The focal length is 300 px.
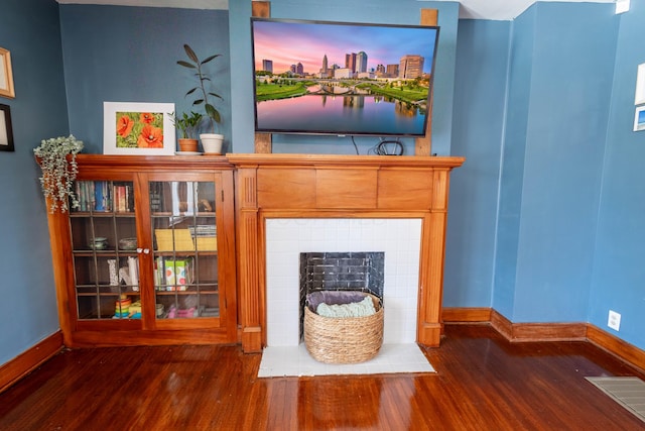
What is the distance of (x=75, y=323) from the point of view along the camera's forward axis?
85.5 inches

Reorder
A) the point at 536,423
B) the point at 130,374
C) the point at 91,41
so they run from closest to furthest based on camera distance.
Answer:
the point at 536,423 → the point at 130,374 → the point at 91,41

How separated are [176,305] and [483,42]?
3.08 metres

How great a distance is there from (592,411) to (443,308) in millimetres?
1062

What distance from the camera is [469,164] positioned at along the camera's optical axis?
2.47 m

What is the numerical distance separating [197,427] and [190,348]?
2.54 ft

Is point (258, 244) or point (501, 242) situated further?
point (501, 242)

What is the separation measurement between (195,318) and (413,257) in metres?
1.65

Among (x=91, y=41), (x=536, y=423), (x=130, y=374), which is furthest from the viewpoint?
(x=91, y=41)

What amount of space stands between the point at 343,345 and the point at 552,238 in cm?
175

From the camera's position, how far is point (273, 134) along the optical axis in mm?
2215

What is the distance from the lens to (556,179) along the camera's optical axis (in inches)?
87.9

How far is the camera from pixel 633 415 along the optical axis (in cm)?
160

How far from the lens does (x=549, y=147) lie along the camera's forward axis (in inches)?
86.8

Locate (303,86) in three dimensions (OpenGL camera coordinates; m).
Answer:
(-0.12, 0.82, -1.94)

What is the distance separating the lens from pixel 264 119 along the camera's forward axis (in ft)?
6.61

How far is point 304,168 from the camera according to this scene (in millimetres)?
2004

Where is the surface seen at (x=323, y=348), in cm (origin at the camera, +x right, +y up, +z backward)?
(0, -86, -197)

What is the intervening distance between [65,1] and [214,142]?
148 cm

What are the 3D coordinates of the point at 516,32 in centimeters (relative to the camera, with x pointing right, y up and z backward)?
(147, 138, -231)

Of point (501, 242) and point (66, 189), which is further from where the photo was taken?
point (501, 242)

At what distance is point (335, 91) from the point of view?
196cm

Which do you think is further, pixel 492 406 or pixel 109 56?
pixel 109 56
